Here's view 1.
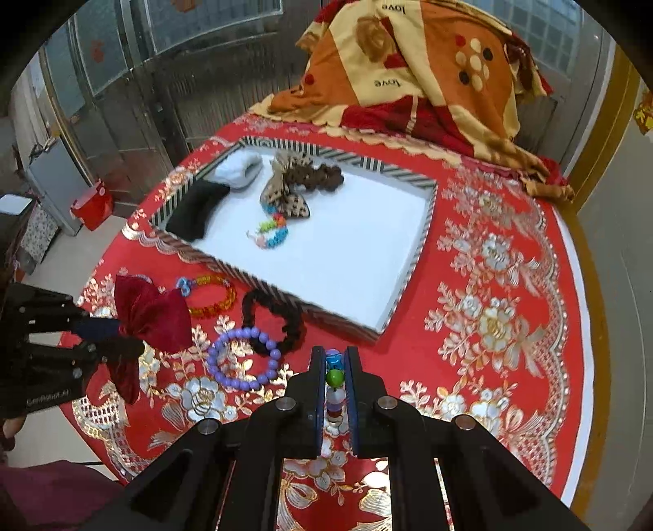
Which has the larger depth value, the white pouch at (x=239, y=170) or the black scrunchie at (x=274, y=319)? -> the white pouch
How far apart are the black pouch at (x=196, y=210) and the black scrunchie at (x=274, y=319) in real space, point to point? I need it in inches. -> about 7.0 inches
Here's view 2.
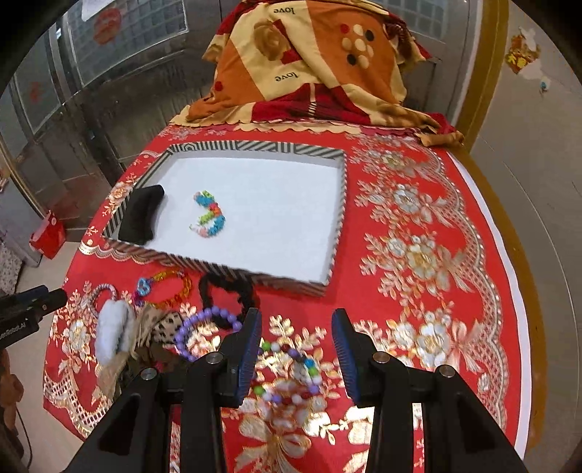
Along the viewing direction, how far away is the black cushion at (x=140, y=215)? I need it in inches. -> about 10.2 inches
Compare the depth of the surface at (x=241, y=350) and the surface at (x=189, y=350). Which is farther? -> the surface at (x=189, y=350)
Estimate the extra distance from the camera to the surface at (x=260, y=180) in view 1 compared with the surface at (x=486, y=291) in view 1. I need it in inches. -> about 3.6 inches
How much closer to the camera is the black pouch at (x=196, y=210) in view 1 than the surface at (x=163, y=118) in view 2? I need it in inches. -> 16.1 inches
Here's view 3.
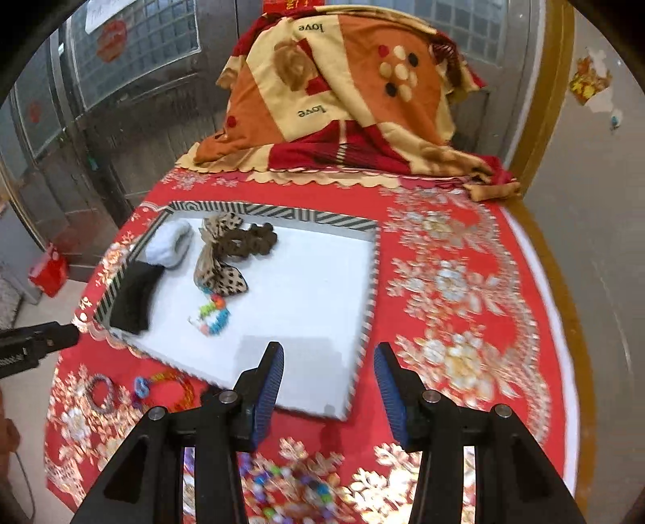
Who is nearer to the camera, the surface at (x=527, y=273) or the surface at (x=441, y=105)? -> the surface at (x=527, y=273)
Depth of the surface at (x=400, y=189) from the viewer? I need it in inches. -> about 15.8 inches
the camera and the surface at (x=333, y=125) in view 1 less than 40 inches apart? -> yes
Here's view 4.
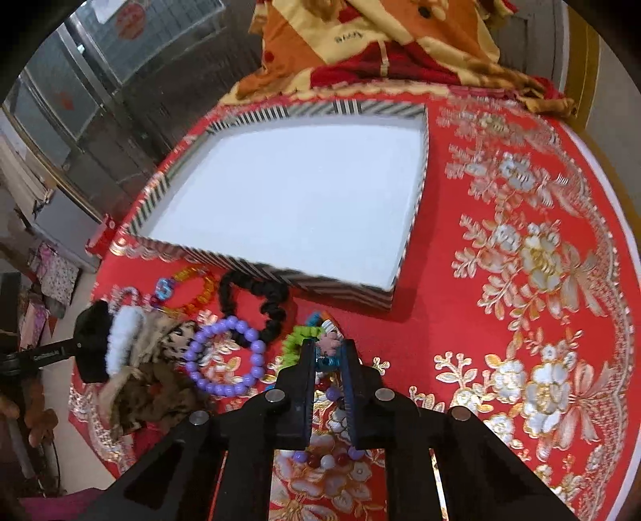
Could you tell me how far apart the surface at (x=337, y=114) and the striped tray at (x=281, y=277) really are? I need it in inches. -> about 8.9 inches
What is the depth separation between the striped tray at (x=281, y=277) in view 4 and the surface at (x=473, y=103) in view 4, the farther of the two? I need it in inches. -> about 3.3 inches
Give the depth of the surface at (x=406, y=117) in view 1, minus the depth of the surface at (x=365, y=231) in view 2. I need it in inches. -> 5.4 inches
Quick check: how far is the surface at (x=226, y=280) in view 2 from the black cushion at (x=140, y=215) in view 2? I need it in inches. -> about 6.7 inches
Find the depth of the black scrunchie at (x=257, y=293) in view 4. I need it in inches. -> about 7.2 inches
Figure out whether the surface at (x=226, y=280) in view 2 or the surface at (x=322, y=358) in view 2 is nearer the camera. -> the surface at (x=322, y=358) in view 2
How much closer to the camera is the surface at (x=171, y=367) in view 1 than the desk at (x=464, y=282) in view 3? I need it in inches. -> 2.9 inches
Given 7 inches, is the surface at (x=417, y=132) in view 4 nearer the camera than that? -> no
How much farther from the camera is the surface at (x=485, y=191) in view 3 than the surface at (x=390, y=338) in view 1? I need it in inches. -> 6.0 inches
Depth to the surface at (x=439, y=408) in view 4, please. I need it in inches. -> about 4.9 inches
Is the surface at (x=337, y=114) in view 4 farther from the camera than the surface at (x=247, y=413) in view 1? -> yes
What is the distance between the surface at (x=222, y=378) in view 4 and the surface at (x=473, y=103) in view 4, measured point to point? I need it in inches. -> about 18.6 inches
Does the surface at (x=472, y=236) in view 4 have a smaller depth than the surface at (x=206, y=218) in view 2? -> yes
